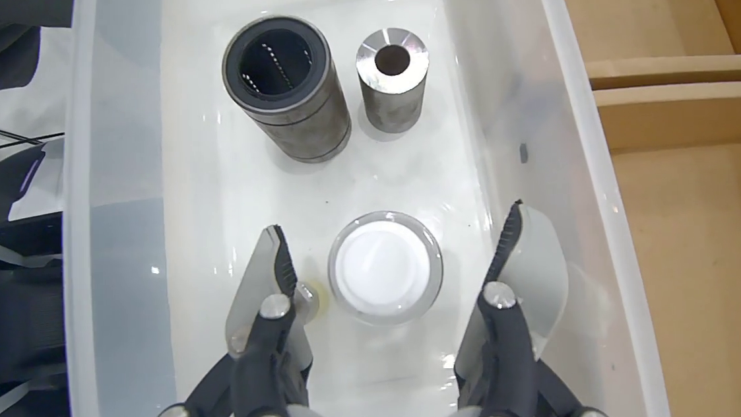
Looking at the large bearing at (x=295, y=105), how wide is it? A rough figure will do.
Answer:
5 cm
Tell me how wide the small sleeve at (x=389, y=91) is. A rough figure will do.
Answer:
3 cm
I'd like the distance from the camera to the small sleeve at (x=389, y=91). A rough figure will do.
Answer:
16 cm
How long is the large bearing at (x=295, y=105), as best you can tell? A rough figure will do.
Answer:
8 cm
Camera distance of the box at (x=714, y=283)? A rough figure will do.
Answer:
19 cm
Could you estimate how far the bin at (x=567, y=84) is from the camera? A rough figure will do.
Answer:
11 cm
